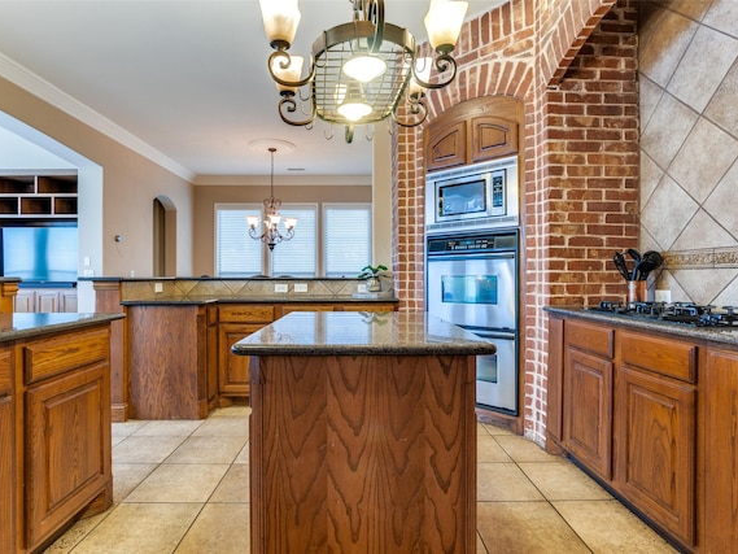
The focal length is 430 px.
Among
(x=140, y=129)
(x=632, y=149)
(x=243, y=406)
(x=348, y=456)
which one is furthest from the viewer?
(x=140, y=129)

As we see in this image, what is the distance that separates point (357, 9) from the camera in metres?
1.68

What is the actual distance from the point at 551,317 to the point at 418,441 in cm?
153

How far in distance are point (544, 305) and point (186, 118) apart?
4226 mm

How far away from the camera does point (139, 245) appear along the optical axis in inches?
220

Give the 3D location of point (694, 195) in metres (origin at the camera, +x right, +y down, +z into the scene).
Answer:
(1.65, -0.41, 2.16)

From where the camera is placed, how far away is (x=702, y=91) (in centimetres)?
210

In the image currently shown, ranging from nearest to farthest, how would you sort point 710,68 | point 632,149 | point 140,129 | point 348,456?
point 348,456 → point 710,68 → point 632,149 → point 140,129

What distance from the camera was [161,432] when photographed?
286cm

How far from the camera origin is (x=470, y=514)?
48.4 inches

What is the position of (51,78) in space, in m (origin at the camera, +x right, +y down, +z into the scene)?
(-2.77, -1.73, 3.71)

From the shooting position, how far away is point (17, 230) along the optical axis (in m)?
5.35

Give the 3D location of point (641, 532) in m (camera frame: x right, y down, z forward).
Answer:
(1.12, 1.05, 1.75)

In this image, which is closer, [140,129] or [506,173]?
[506,173]

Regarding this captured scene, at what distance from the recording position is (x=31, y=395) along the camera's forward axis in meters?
1.46

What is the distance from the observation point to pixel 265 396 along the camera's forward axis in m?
1.23

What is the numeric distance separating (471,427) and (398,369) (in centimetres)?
27

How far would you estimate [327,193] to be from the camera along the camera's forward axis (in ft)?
25.4

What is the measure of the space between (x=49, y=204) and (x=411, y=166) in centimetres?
495

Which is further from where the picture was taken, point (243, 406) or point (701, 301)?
point (243, 406)

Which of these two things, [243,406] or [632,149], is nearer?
[632,149]

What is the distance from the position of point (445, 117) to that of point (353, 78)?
1.38 metres

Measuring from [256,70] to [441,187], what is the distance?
1.91 m
